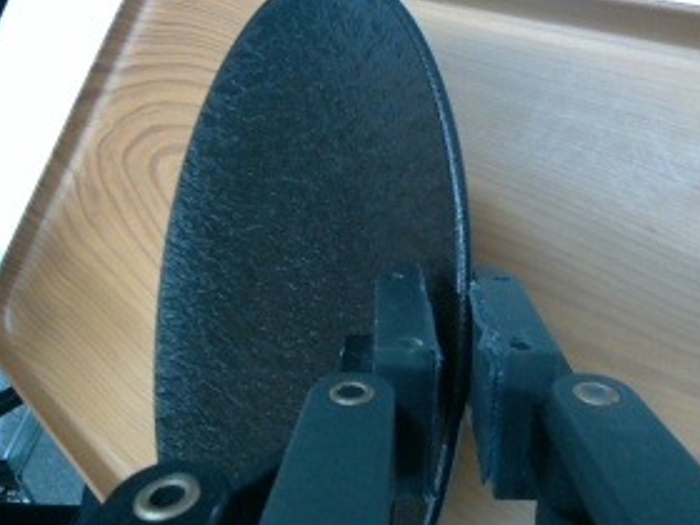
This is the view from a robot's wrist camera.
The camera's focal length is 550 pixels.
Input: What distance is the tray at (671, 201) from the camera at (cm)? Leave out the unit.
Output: 15.6
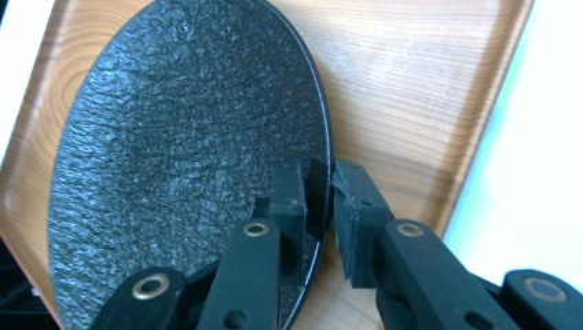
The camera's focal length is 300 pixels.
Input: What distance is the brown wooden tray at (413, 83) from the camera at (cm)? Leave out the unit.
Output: 11.7
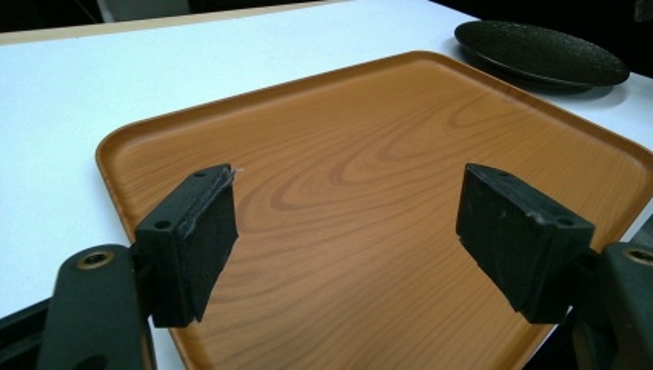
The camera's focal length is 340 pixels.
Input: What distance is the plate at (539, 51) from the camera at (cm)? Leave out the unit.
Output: 45.5
